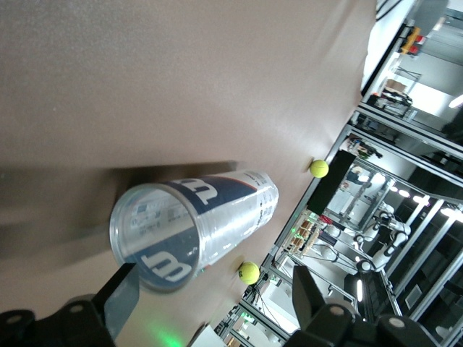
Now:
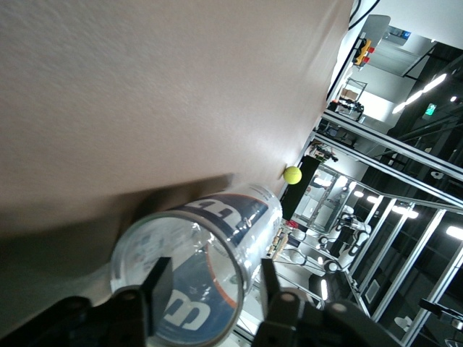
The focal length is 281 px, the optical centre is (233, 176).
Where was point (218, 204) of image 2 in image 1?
[198, 182]
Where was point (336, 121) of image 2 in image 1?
[372, 116]
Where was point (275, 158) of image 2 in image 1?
[296, 150]
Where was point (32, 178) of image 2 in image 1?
[42, 150]
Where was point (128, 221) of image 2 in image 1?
[124, 190]
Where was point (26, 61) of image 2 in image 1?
[34, 78]
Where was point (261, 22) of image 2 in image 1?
[243, 29]
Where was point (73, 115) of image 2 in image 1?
[68, 109]
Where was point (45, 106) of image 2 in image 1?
[48, 104]
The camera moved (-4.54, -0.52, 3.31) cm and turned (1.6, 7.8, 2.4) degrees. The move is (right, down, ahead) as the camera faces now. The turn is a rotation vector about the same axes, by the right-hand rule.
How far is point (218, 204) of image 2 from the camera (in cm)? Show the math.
Same point in image 1: (198, 182)
Lens distortion: small
Without the rotation = (198, 182) rotated by (-1.6, -7.8, -2.4) degrees = (159, 192)
Shift in x = 159 − 218 = -59 px
Pixels from centre = 159 − 233 = -74 px
Depth = (focal length × move right − pixels from centre × move ahead) / shift = (281 × (-4.54) − (-74) × 3.31) / (-59) = (-1275.74 − (-244.94)) / (-59) = -1030.8 / (-59) = 17.5 cm
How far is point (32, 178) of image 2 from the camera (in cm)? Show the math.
Same point in image 1: (42, 150)
Lens distortion: small
Without the rotation = (42, 150) rotated by (-1.6, -7.8, -2.4) degrees = (-20, 165)
Shift in x = -20 − 32 = -52 px
Pixels from centre = -20 − 233 = -253 px
Depth = (focal length × move right − pixels from centre × move ahead) / shift = (281 × (-4.54) − (-253) × 3.31) / (-52) = (-1275.74 − (-837.43)) / (-52) = -438.31 / (-52) = 8.4 cm
